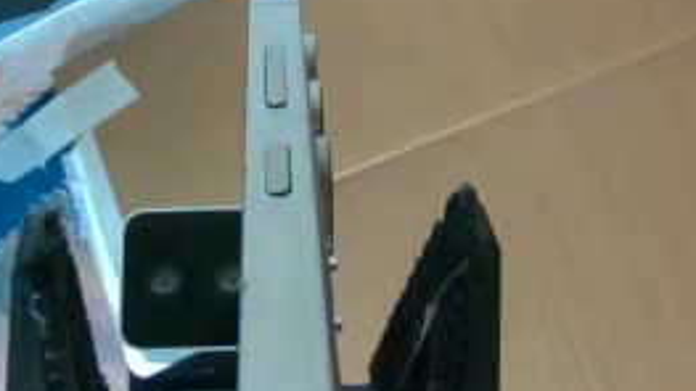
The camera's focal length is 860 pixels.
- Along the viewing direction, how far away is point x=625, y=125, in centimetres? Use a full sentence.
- Point x=625, y=125 sits 70.4 cm from the camera.
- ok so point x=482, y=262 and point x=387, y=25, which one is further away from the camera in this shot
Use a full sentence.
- Given point x=482, y=262 and point x=387, y=25, the farther one from the lens is point x=387, y=25.
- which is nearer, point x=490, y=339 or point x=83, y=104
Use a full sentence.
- Looking at point x=490, y=339 and point x=83, y=104, the camera sits closer to point x=490, y=339.
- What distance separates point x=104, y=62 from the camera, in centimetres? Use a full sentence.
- Point x=104, y=62 is at a depth of 83.0 cm.
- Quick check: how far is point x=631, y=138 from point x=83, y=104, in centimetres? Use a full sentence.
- The segment joining point x=631, y=138 and point x=83, y=104 has a length of 49.8 cm.
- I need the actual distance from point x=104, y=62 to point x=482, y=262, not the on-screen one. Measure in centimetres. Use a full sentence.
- Going straight from point x=104, y=62 to point x=482, y=262 covers 76.1 cm.
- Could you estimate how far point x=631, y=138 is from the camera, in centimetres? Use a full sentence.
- The estimated depth of point x=631, y=138 from the camera is 70.3 cm.
